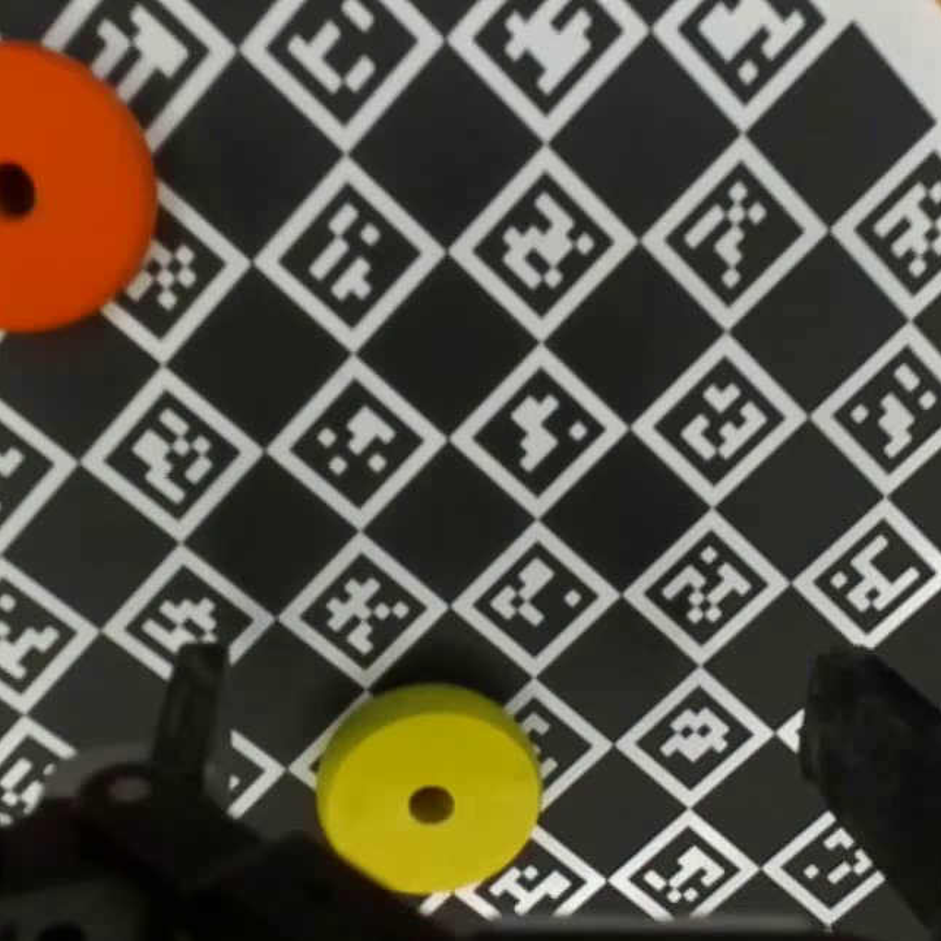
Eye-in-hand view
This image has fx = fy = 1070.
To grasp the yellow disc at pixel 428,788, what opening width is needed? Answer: 3.6 cm.
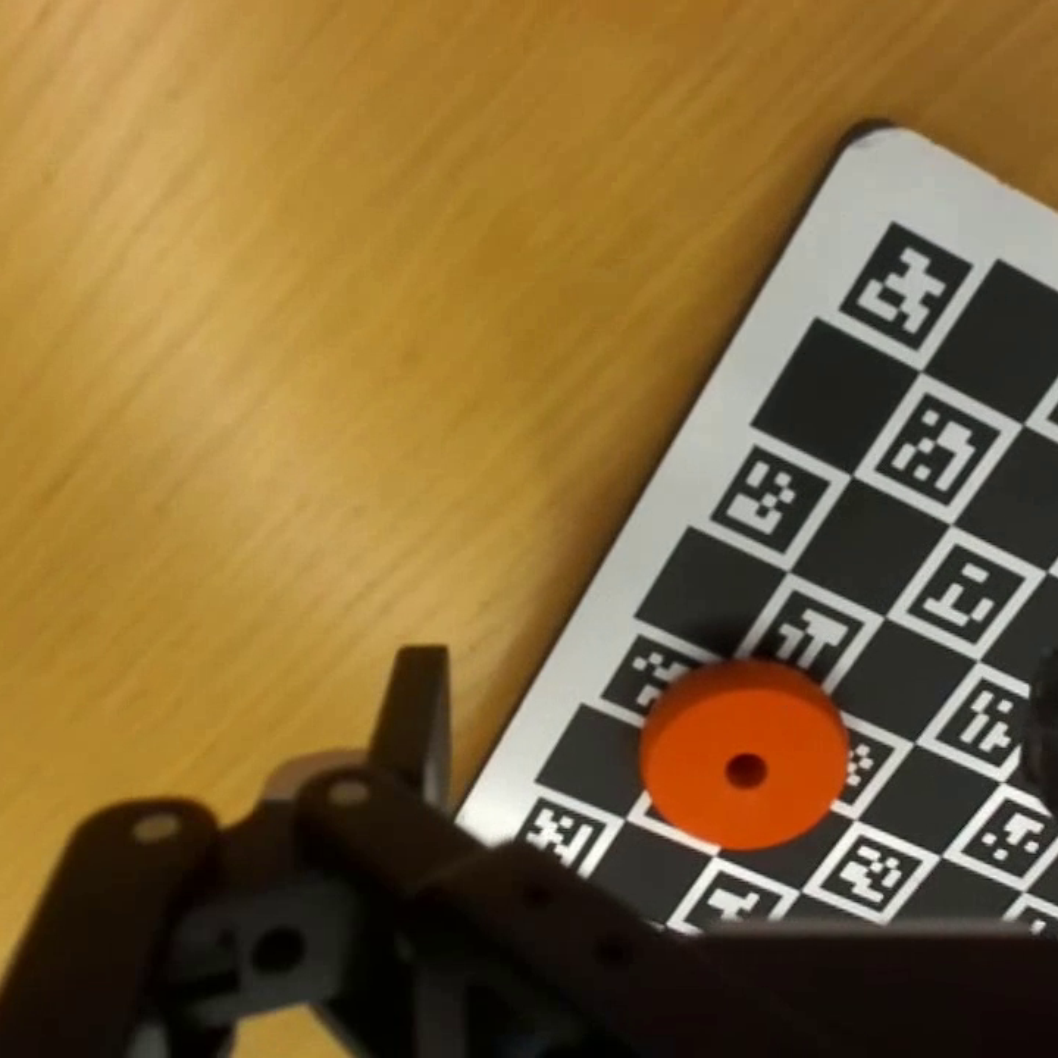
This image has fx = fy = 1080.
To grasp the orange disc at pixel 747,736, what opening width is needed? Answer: 3.7 cm.
